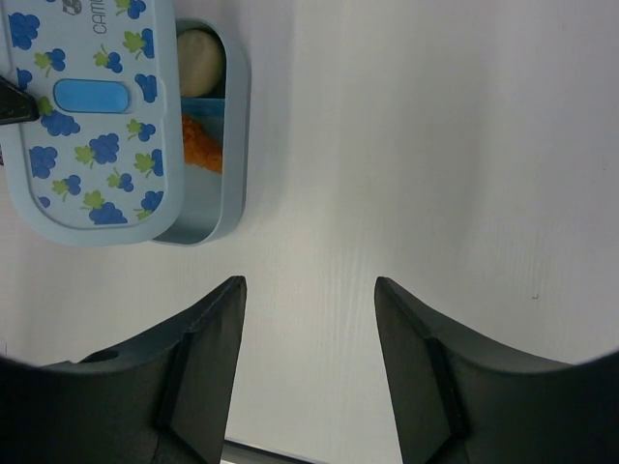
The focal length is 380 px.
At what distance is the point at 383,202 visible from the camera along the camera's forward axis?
31.7 centimetres

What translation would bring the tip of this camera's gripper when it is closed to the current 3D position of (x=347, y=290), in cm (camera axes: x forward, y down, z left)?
(18.5, 2.8, -3.2)

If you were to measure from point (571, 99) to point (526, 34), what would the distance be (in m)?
0.06

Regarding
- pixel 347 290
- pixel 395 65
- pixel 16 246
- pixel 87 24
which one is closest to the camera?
pixel 87 24

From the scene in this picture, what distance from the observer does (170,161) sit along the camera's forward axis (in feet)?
0.80

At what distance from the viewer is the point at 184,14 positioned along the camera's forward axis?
1.139 feet

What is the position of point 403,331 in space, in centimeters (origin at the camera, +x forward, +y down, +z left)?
(10.6, 2.7, -2.5)

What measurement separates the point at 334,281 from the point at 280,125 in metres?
0.15

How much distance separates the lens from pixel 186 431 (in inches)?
3.19

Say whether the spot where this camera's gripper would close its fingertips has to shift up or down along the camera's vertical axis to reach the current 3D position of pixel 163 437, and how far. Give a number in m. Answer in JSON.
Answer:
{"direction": "down", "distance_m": 0.018}

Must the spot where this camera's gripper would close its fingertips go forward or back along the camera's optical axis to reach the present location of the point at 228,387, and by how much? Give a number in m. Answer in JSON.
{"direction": "back", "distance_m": 0.028}

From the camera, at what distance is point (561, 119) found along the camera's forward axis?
0.27 m

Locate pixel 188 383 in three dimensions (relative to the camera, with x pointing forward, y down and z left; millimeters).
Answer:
(82, 32, 27)

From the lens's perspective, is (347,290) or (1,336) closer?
(347,290)

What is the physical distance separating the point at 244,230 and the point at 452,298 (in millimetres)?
193

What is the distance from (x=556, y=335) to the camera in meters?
0.29

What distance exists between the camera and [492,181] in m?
0.29

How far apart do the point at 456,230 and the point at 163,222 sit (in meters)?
0.22

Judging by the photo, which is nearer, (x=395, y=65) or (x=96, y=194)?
(x=96, y=194)

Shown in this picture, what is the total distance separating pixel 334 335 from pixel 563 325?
7.21 inches

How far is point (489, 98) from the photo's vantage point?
0.936 ft

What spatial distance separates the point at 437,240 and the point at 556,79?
0.472 feet

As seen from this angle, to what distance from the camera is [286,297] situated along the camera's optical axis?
0.35 m

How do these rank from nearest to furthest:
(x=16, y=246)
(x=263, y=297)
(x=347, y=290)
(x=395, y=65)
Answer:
(x=395, y=65)
(x=347, y=290)
(x=263, y=297)
(x=16, y=246)

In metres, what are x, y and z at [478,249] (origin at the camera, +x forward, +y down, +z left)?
(0.300, 0.011, -0.131)

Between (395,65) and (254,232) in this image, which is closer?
(395,65)

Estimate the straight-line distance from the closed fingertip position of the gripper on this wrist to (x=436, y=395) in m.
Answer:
0.08
